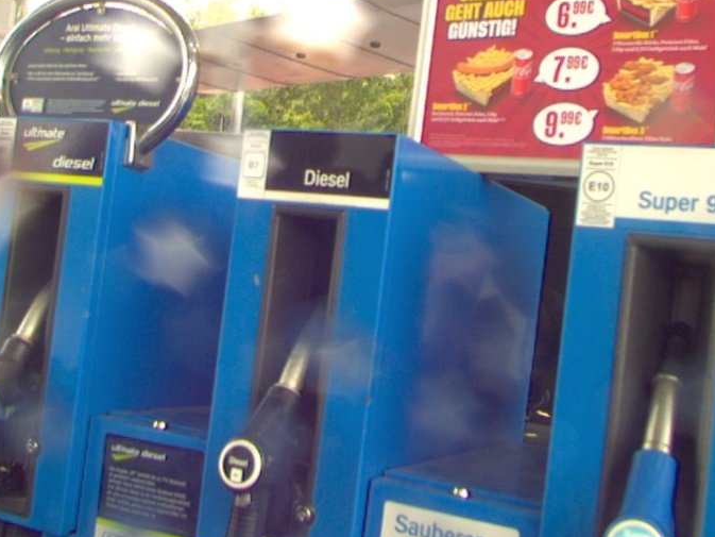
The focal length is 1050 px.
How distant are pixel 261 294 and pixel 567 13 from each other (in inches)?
23.8

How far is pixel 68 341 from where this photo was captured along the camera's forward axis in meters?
2.77

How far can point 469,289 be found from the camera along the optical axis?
4.45ft

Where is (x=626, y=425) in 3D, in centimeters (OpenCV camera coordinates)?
(58, 33, 236)

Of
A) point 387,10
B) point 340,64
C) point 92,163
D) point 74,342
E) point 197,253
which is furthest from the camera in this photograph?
point 340,64

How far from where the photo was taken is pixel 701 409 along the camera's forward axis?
2322 millimetres

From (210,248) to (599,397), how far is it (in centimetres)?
111

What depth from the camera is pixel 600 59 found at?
145 centimetres

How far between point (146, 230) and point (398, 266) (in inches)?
13.9

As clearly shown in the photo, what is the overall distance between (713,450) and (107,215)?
1.49 meters

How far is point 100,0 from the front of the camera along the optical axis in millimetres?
1344

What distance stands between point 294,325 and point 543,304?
0.47 m

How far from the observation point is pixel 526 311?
60.0 inches

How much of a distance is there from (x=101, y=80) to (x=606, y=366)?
1.36 metres

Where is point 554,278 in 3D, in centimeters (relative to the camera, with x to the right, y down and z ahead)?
(28, 1, 158)

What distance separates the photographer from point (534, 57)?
1.48 meters

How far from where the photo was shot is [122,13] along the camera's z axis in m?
1.45

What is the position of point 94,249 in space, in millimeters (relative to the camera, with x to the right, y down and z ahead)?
(-355, -25, 1375)

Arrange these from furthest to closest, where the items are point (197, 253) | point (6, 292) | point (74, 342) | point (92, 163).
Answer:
point (74, 342)
point (6, 292)
point (197, 253)
point (92, 163)

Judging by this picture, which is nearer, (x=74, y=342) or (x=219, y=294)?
(x=219, y=294)

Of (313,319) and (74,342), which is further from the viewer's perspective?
(74,342)

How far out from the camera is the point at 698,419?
7.54ft

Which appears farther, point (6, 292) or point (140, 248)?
point (6, 292)
